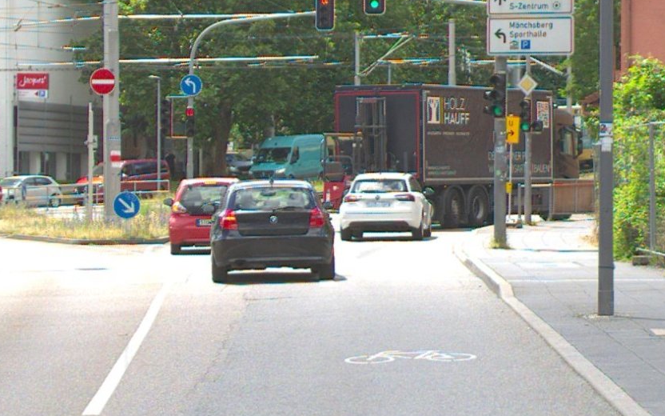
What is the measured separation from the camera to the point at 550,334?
26.5 metres

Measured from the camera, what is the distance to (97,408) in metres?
19.6

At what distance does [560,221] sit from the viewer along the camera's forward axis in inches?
2984

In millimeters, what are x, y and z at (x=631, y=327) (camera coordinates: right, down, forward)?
(2916, 1158, 26602)

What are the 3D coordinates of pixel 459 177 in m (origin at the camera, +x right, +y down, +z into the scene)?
(3.25, -0.79, 69.84)

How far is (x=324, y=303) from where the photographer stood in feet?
110

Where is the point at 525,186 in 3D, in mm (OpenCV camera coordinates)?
(5166, -569, 73099)

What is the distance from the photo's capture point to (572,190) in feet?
248

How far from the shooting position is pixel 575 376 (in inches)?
835

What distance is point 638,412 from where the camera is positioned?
1755 cm

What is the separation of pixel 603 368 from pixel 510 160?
51211 mm

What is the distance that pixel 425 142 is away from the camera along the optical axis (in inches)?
2738

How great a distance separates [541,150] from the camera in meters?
65.0

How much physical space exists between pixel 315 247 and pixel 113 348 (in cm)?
1087
